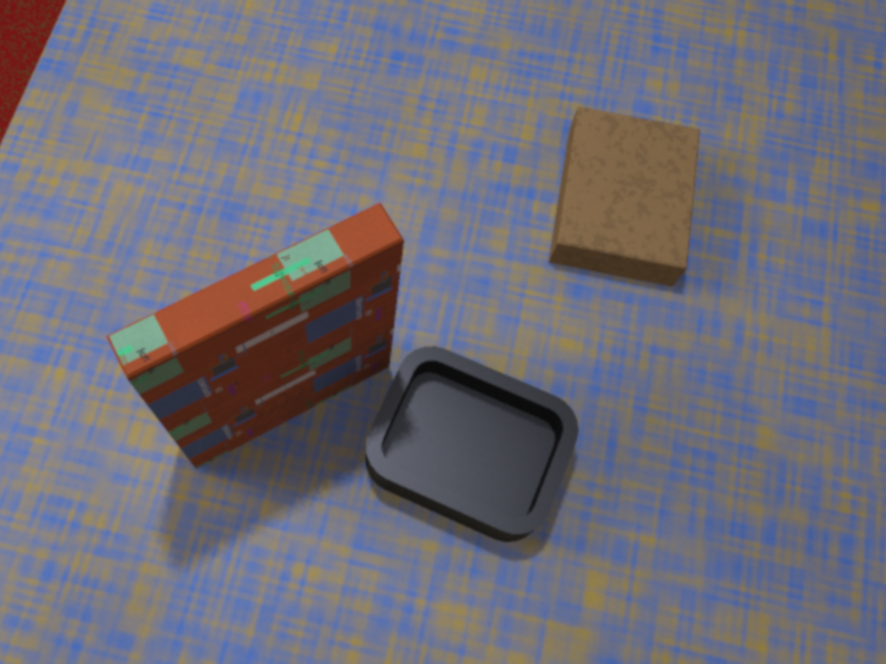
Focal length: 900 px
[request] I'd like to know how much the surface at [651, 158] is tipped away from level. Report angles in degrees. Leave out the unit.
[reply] 0
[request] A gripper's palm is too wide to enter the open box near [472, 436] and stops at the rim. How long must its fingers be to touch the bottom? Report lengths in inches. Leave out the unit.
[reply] 0.6
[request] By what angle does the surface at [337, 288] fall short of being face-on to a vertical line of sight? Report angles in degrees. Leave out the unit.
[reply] 90
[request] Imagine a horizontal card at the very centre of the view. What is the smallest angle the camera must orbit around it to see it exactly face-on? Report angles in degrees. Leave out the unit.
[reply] 22
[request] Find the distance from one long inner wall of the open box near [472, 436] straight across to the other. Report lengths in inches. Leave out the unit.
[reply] 1.8
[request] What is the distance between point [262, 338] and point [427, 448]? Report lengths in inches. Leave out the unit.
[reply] 4.4
